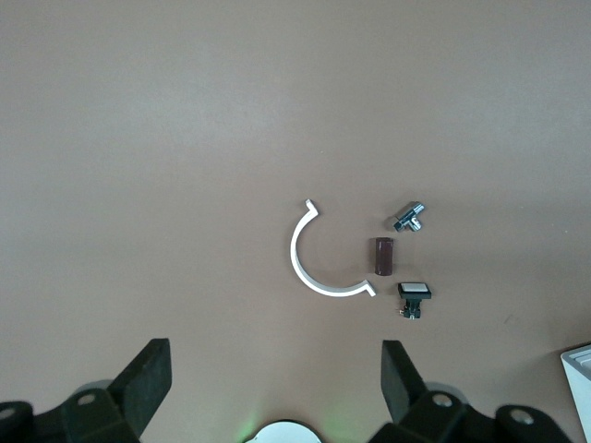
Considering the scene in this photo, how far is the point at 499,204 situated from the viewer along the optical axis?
0.592 metres

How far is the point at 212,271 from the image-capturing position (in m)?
0.656

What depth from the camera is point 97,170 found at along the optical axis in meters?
0.634

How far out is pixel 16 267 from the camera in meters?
0.686

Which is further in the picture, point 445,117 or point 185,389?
point 185,389

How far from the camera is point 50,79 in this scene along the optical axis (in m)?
0.607

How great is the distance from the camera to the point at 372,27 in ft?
1.811

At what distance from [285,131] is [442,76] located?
26.2cm

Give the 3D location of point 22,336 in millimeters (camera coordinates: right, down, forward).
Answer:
(-557, 224, 716)

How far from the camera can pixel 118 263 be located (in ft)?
2.190

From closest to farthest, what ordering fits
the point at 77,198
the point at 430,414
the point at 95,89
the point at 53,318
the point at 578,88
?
the point at 430,414
the point at 578,88
the point at 95,89
the point at 77,198
the point at 53,318

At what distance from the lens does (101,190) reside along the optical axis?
0.641 metres

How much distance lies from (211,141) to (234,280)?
0.818ft

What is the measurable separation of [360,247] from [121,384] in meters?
0.536

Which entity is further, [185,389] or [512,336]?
[185,389]

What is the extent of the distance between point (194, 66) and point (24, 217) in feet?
1.404

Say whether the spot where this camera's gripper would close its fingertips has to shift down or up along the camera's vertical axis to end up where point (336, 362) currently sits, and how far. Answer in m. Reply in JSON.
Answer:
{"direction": "down", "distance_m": 0.196}

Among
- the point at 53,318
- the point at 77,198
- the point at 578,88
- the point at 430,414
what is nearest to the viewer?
the point at 430,414

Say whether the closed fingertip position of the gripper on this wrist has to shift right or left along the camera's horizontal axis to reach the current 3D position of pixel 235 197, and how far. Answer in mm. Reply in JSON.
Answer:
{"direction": "left", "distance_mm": 100}

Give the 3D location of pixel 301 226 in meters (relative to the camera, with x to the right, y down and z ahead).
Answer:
(0.005, 0.002, 0.609)

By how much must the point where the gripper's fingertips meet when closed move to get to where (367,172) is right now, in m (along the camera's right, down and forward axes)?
(0.126, -0.151, 0.434)

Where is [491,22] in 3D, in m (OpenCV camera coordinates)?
(0.293, -0.308, 0.538)

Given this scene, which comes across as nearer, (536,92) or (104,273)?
(536,92)

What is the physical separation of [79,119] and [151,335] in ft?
1.369

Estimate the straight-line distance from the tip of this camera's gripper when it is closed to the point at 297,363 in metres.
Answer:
0.554

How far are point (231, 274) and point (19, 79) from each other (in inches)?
19.50

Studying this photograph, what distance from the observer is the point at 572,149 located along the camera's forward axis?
56.6 centimetres
